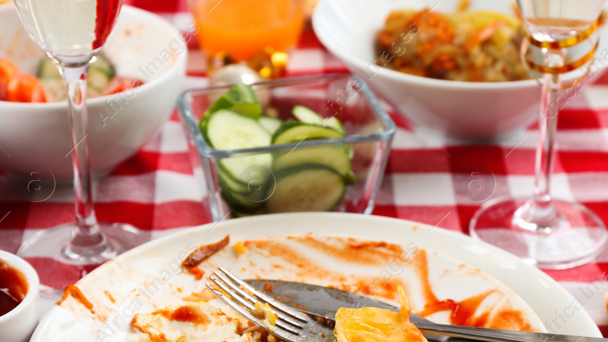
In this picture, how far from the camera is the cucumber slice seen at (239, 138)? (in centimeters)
Somewhere near 61.9 centimeters.
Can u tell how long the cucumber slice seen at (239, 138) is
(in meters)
Maybe 0.043 meters.
